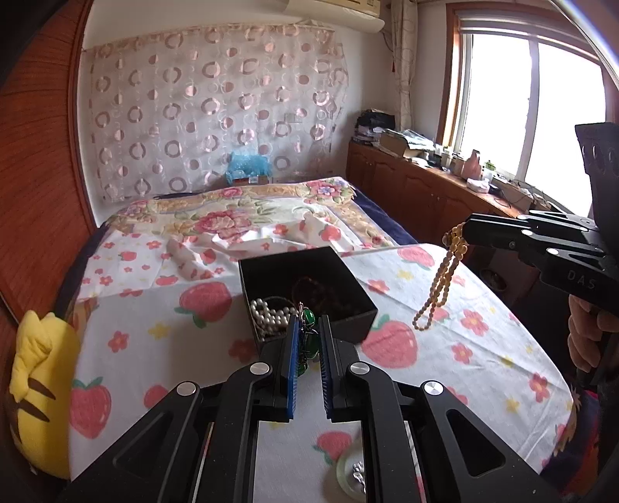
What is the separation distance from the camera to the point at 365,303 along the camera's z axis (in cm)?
25.8

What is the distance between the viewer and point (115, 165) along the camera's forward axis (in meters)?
1.36

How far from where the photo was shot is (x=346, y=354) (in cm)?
9.2

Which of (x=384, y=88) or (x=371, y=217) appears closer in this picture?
(x=371, y=217)

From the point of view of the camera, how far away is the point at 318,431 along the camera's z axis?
0.18 metres

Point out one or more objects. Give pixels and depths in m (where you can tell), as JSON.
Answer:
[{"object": "white pearl strand", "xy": [267, 313]}, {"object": "wooden cabinet", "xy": [418, 186], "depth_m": 1.481}, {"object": "black open box", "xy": [360, 306], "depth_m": 0.266}, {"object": "yellow plush toy", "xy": [35, 391]}, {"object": "amber bead necklace", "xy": [437, 286]}]

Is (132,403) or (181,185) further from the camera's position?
(181,185)

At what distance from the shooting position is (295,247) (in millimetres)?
795

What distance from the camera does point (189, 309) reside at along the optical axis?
28.5 cm

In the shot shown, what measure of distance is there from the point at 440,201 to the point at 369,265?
126.5 cm

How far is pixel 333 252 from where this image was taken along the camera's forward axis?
32.0 cm

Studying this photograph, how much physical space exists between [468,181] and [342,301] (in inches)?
53.50

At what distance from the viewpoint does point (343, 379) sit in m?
0.08

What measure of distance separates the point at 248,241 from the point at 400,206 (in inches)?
50.95

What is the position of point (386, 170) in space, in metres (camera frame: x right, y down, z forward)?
(0.623, -0.748, 1.740)

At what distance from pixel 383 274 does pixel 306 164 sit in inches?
74.14

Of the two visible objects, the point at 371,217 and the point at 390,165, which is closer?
the point at 371,217

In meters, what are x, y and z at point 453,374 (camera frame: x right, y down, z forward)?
(0.178, 0.138, 0.230)
